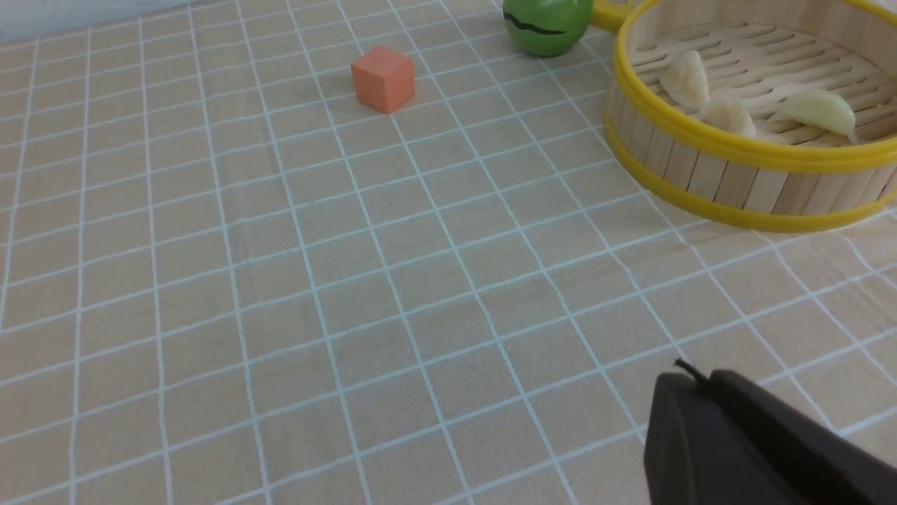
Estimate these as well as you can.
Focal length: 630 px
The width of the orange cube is 49 millimetres.
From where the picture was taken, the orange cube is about 500 millimetres away.
